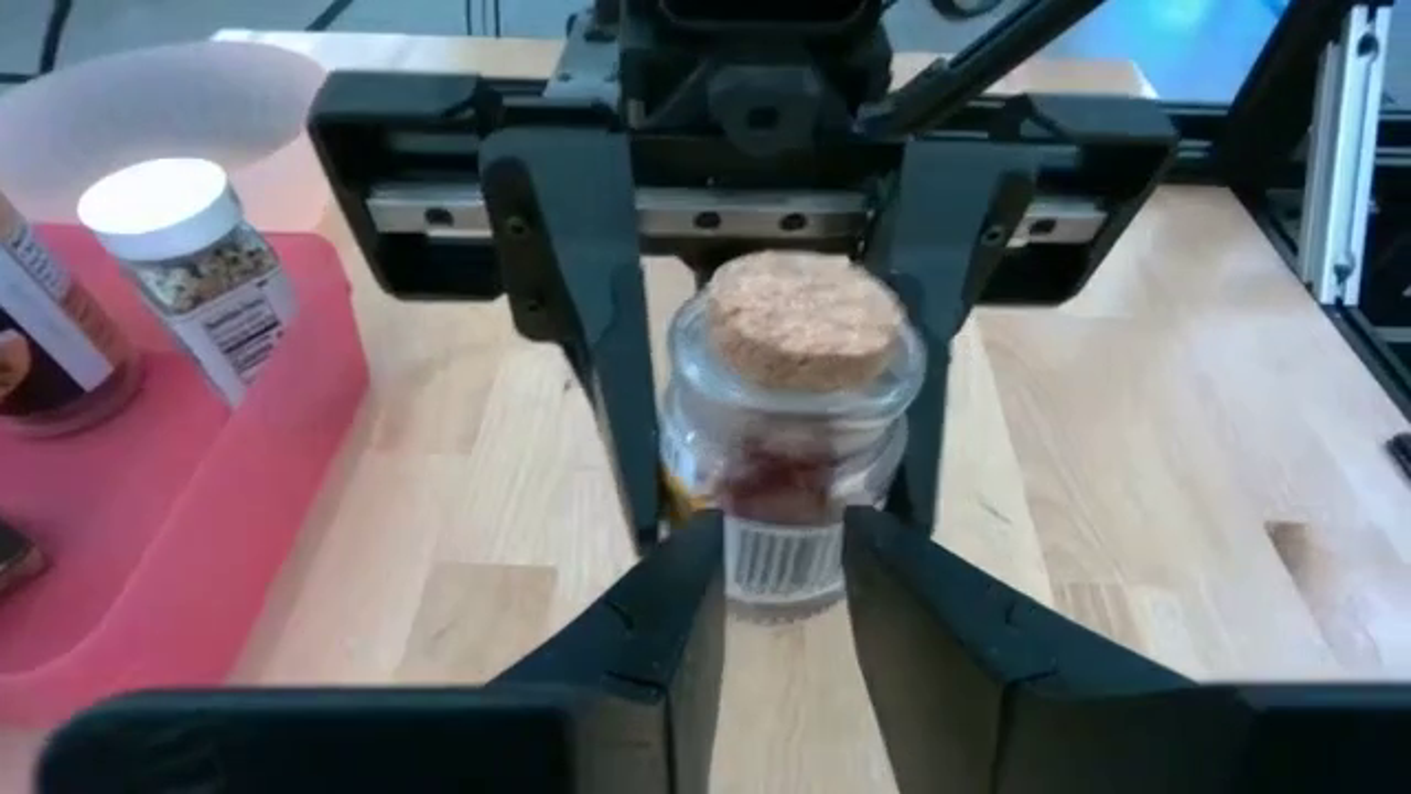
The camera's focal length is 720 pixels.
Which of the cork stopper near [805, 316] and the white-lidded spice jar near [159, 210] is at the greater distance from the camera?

The white-lidded spice jar, I'd say.

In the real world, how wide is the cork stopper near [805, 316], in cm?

Looks like 2.7cm.

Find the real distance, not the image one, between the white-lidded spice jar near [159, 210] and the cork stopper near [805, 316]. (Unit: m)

approx 0.243m

